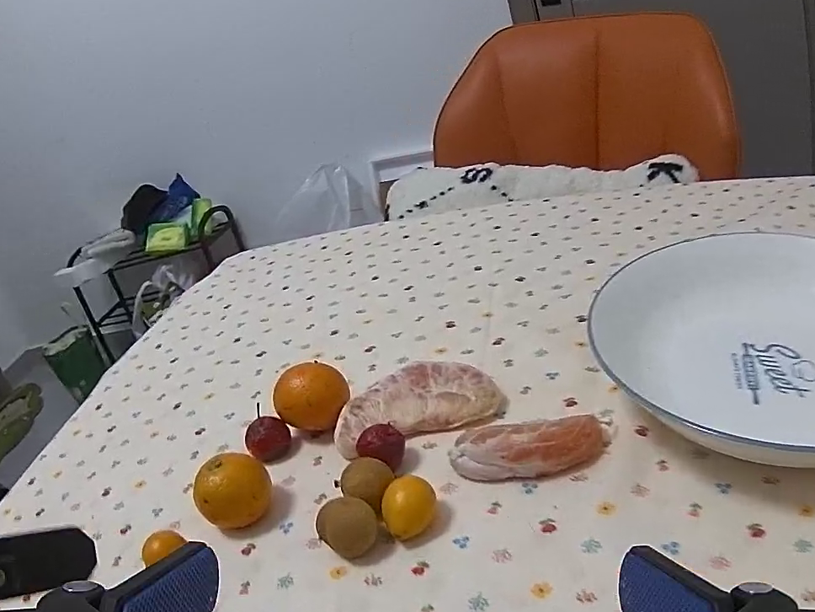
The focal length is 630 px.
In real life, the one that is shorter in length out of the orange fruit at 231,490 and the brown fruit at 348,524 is the brown fruit.
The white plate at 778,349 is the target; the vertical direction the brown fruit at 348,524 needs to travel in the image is up.
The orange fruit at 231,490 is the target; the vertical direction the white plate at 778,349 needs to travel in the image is down.
